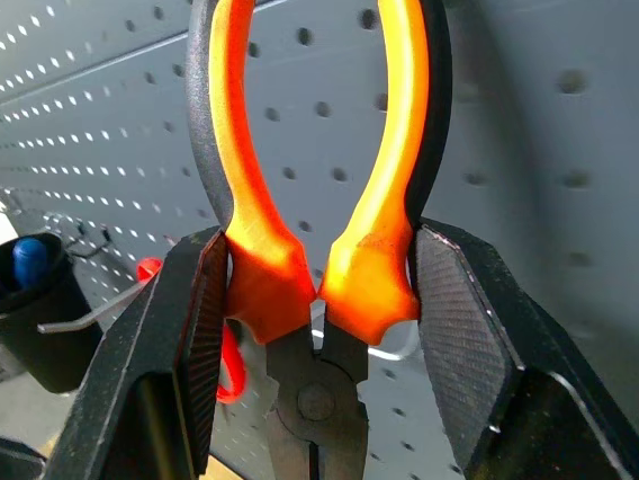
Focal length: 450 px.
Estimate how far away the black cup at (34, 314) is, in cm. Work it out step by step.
Actual size ≈ 6.9 cm
Edges: (6, 346), (72, 272)
Apparent size = √((72 - 6)² + (346 - 272)²) = 99 px
Depth = focal length · actual size / apparent size = 450 · 6.9 / 99 = 31.4 cm
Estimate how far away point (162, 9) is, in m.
0.185
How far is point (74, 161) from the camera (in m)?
0.324
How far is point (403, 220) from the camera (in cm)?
8.7
